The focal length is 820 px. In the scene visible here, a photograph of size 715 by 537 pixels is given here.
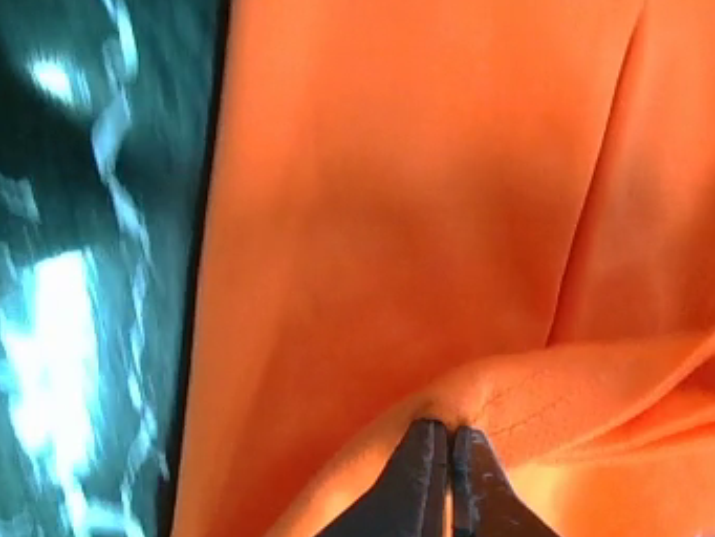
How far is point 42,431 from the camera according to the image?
197 millimetres

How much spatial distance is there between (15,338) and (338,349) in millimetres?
75

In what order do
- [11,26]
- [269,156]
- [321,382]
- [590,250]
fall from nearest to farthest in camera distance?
[11,26]
[269,156]
[321,382]
[590,250]

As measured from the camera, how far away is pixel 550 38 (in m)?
0.21

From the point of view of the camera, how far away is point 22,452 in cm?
19.6

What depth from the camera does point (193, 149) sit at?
0.19m

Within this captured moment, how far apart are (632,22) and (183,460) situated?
16.8 centimetres

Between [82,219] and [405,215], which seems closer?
[82,219]

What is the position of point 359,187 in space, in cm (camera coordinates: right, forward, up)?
(0.1, 20.7, 2.0)

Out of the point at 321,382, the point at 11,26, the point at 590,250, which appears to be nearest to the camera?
the point at 11,26

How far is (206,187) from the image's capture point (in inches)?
7.70

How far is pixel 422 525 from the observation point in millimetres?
91

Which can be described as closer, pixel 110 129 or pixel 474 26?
pixel 110 129

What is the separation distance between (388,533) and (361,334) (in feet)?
0.43

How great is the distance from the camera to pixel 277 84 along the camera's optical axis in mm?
190

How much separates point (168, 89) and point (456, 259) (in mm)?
86

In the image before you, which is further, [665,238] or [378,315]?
[665,238]

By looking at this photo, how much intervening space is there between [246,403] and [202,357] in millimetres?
17

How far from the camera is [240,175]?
0.19 m

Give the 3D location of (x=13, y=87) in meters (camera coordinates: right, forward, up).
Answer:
(-0.066, 0.170, 0.035)

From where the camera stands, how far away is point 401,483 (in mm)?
106

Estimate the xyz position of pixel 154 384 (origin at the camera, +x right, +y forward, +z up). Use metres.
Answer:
(-0.049, 0.206, -0.029)

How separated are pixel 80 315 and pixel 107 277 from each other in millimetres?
10
